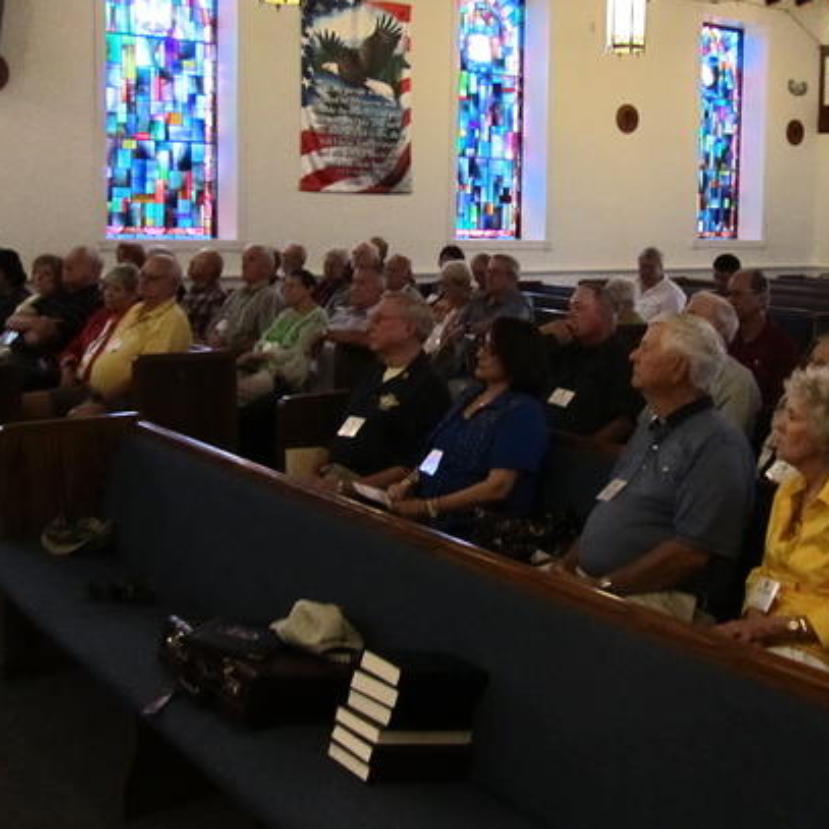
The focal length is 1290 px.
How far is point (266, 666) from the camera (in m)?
2.59
